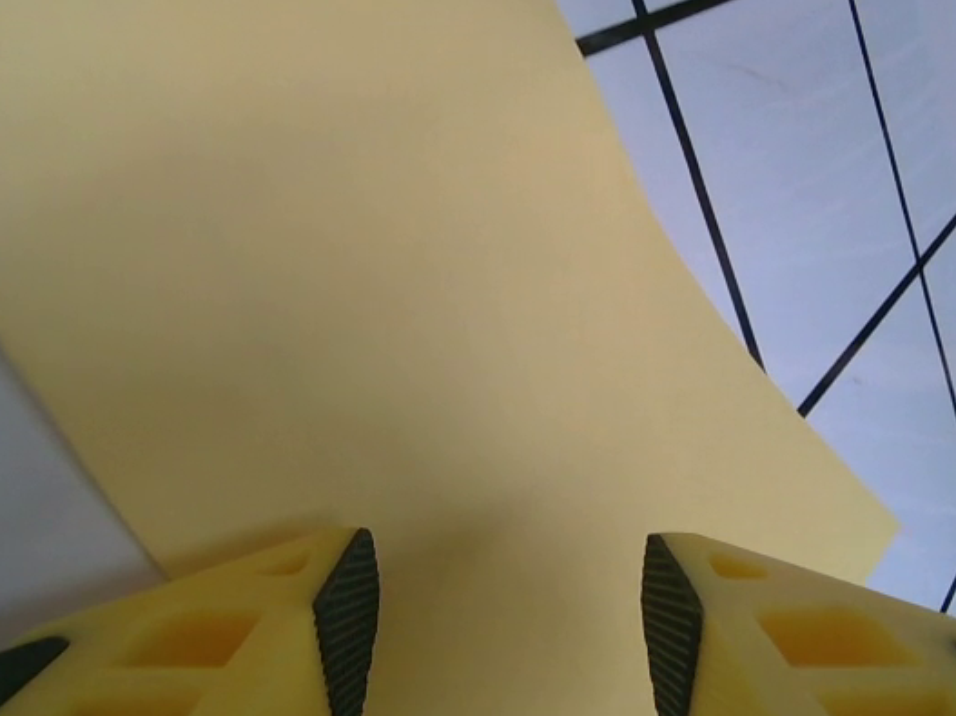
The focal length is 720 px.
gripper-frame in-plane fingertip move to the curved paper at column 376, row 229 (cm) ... left by 1.9, up by 3.6
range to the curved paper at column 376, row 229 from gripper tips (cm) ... 5.0
